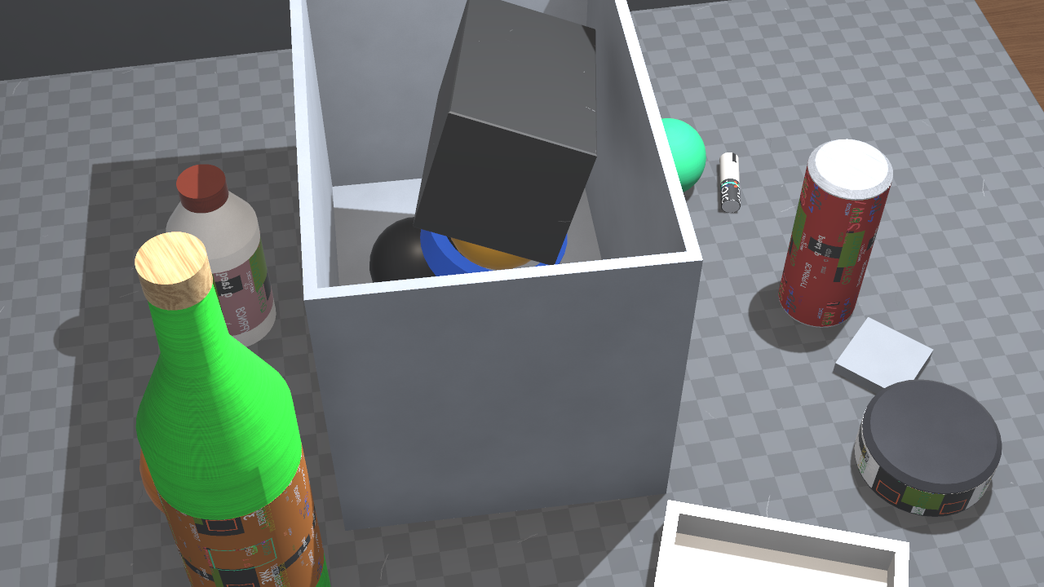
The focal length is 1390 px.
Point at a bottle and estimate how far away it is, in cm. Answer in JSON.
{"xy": [222, 436], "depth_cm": 64.7}
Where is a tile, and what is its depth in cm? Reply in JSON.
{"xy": [882, 357], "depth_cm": 92.7}
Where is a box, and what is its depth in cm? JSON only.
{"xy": [511, 131], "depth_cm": 73.8}
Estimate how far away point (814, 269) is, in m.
0.910
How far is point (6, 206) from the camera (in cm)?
102.5
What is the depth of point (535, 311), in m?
0.714
